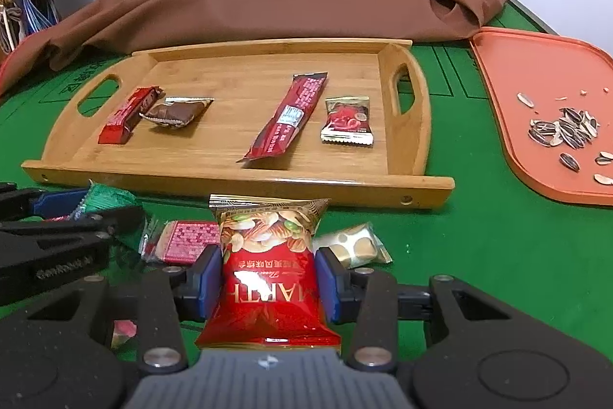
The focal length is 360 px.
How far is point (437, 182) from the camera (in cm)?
21.6
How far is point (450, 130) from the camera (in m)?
0.301
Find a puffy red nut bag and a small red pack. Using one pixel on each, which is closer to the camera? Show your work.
Puffy red nut bag: pixel (269, 304), depth ~ 12.2 cm
Small red pack: pixel (272, 142), depth ~ 27.6 cm
Comparison: 12.2 < 27.6
Closer: puffy red nut bag
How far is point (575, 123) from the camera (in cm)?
26.0
